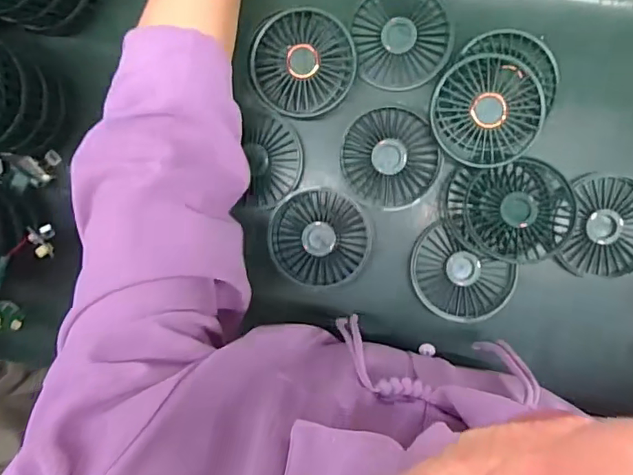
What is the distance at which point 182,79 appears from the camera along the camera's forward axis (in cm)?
34.6

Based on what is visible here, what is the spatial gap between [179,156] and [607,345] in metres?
0.386

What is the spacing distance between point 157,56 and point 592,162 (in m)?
0.351

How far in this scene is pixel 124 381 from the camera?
22.6cm

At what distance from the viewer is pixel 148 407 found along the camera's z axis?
0.720 ft

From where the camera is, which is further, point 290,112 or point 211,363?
point 290,112

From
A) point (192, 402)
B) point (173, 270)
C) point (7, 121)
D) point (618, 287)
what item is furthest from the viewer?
point (618, 287)

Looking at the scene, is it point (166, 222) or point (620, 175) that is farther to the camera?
point (620, 175)

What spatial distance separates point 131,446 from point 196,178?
181 mm

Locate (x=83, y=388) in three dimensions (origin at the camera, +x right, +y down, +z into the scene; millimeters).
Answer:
(-100, 65, 224)

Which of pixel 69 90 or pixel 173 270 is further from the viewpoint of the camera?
pixel 69 90

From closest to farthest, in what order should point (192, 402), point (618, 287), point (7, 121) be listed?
point (192, 402)
point (7, 121)
point (618, 287)

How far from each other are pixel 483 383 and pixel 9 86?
406 millimetres

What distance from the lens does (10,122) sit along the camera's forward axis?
40.2cm

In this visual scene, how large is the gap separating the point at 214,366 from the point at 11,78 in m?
0.290

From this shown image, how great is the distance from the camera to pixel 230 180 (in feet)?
1.234

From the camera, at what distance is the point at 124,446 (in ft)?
0.678

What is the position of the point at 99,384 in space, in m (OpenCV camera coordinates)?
(-0.093, 0.063, 0.224)

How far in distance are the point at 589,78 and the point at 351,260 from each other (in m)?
0.248

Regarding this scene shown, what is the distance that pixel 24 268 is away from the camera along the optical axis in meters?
0.477

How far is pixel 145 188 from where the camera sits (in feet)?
1.020

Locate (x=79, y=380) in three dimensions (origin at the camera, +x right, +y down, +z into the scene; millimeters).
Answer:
(-103, 62, 228)

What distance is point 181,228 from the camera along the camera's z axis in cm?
31.2
